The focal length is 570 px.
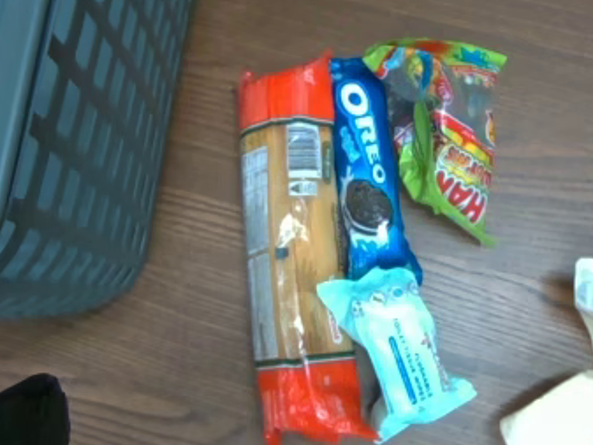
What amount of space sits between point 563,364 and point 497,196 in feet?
0.473

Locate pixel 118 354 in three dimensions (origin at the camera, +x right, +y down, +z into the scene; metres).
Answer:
(-0.136, 0.102, 0.465)

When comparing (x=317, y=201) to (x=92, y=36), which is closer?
(x=92, y=36)

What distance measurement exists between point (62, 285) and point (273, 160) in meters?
0.174

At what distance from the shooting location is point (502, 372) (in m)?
0.433

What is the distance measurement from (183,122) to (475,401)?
1.090 ft

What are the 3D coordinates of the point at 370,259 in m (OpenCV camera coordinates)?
(0.057, 0.028, 0.430)

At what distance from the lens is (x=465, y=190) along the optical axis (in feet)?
1.397

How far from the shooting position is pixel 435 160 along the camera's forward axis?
1.360 ft

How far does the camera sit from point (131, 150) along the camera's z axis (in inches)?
15.02

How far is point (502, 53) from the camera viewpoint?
19.41 inches

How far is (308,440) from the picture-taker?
1.432 ft

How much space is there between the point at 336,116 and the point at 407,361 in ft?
0.642

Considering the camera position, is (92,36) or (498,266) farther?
(498,266)

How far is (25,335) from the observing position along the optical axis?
476mm

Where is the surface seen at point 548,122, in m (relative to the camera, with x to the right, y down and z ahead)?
(0.219, -0.087, 0.474)

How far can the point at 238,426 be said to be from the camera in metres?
0.444

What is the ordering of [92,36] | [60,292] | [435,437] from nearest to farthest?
[92,36] → [60,292] → [435,437]

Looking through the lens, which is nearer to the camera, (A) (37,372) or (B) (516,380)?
(B) (516,380)

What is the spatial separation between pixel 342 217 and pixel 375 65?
0.397 ft

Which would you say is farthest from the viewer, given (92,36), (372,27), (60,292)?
(372,27)

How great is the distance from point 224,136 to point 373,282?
0.185 metres

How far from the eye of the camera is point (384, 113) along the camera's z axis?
1.516 feet
